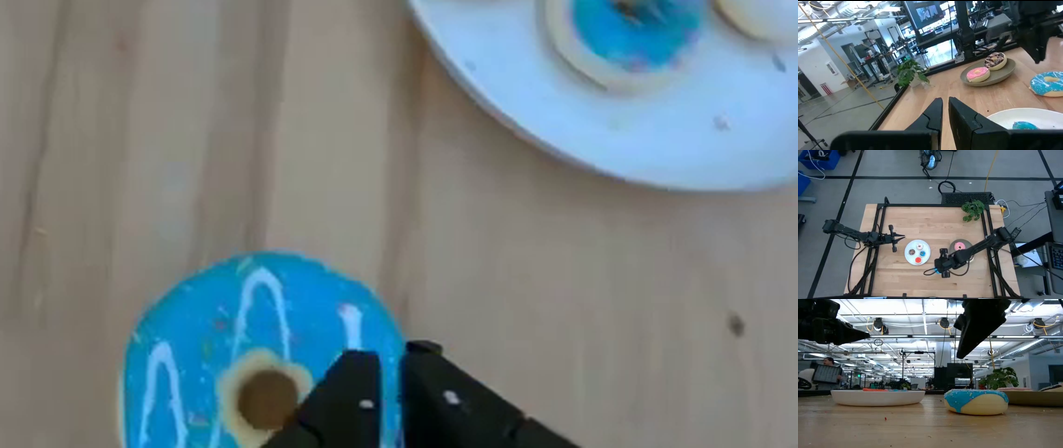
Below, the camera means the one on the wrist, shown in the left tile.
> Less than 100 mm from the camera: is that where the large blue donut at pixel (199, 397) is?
no
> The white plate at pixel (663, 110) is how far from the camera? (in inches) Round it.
about 9 in
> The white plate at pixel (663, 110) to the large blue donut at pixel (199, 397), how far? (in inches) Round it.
about 7 in
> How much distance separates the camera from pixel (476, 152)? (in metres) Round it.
about 0.21 m
